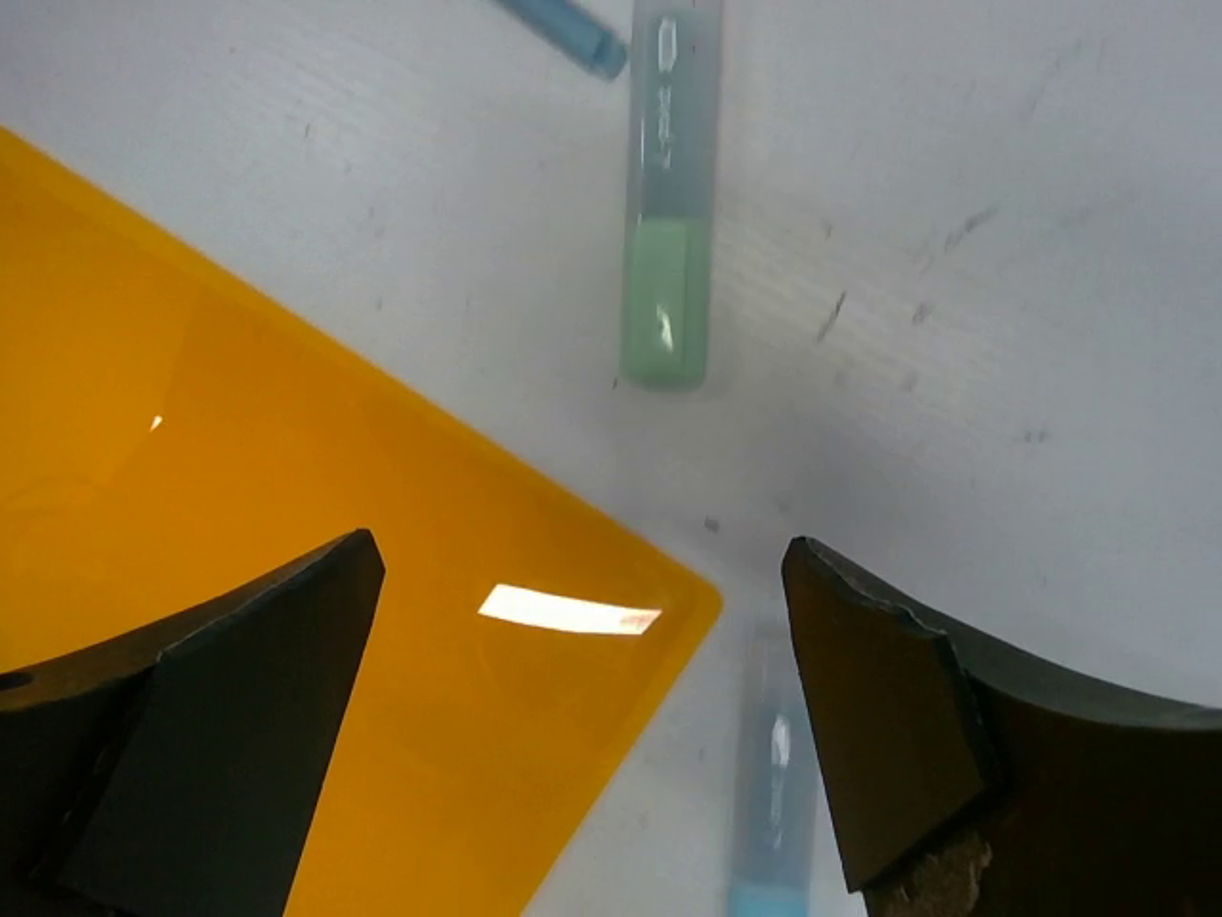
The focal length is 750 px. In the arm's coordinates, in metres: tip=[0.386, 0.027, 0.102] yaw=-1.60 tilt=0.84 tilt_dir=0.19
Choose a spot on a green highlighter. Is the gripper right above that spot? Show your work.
Green highlighter: at (676, 33)
Going straight down, the gripper lands at: (655, 505)
Error right in the picture ≈ 0.007 m
Error up in the picture ≈ 0.131 m
Picture right, in the arm's axes = (cos(yaw), sin(yaw)) = (cos(-1.60), sin(-1.60)) = (-0.029, -1.000)
Picture up, in the arm's axes = (-sin(yaw), cos(yaw)) = (1.000, -0.029)
Move = error right · picture right + error up · picture up = 0.007 · (-0.029, -1.000) + 0.131 · (1.000, -0.029) = (0.131, -0.011) m
Goal = tip + move = (0.386, 0.027) + (0.131, -0.011) = (0.517, 0.016) m
Distance to move = √(0.131² + (-0.011)²) = 0.131 m
Lined up (within 0.02 m)? 0.131 ≥ 0.02, so no
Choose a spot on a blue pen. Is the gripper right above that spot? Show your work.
Blue pen: at (608, 56)
Going straight down, the gripper lands at: (655, 505)
Error right in the picture ≈ -0.014 m
Error up in the picture ≈ 0.130 m
Picture right, in the arm's axes = (cos(yaw), sin(yaw)) = (cos(-1.60), sin(-1.60)) = (-0.029, -1.000)
Picture up, in the arm's axes = (-sin(yaw), cos(yaw)) = (1.000, -0.029)
Move = error right · picture right + error up · picture up = -0.014 · (-0.029, -1.000) + 0.130 · (1.000, -0.029) = (0.130, 0.010) m
Goal = tip + move = (0.386, 0.027) + (0.130, 0.010) = (0.516, 0.037) m
Distance to move = √(0.130² + 0.010²) = 0.130 m
Lined up (within 0.02 m)? 0.130 ≥ 0.02, so no
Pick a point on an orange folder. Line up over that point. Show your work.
Orange folder: at (193, 438)
Going straight down, the gripper lands at: (655, 505)
Error right in the picture ≈ -0.166 m
Error up in the picture ≈ 0.017 m
Picture right, in the arm's axes = (cos(yaw), sin(yaw)) = (cos(-1.60), sin(-1.60)) = (-0.029, -1.000)
Picture up, in the arm's axes = (-sin(yaw), cos(yaw)) = (1.000, -0.029)
Move = error right · picture right + error up · picture up = -0.166 · (-0.029, -1.000) + 0.017 · (1.000, -0.029) = (0.022, 0.166) m
Goal = tip + move = (0.386, 0.027) + (0.022, 0.166) = (0.408, 0.193) m
Distance to move = √(0.022² + 0.166²) = 0.167 m
Lined up to begin with (within 0.02 m)? 0.167 ≥ 0.02, so no
